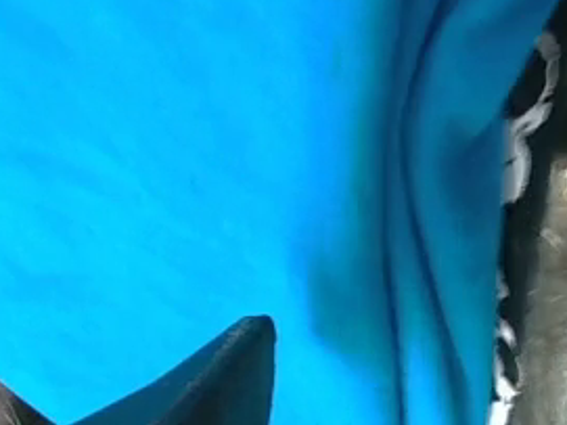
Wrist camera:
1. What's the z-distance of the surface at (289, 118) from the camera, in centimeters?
It's about 14.0cm away.
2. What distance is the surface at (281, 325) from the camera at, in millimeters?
Close to 168mm.
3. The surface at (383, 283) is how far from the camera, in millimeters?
Around 143mm.
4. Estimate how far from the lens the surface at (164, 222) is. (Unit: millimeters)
It's roughly 180mm from the lens.
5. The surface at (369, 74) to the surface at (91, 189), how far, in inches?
Close to 3.4in.
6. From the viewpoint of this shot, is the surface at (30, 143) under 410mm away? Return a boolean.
true
